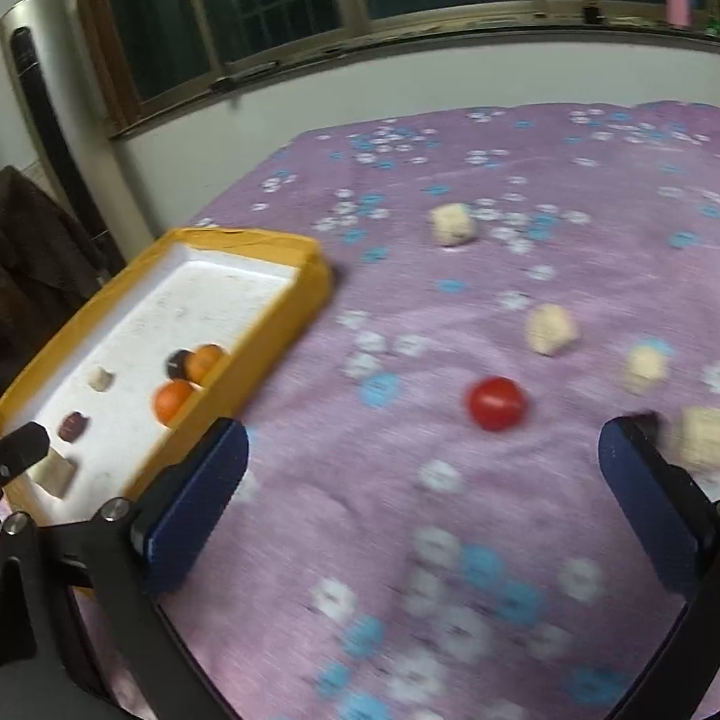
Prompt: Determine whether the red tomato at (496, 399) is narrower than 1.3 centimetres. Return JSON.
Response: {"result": false}

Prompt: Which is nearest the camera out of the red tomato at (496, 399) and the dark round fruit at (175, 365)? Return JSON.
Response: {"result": "red tomato"}

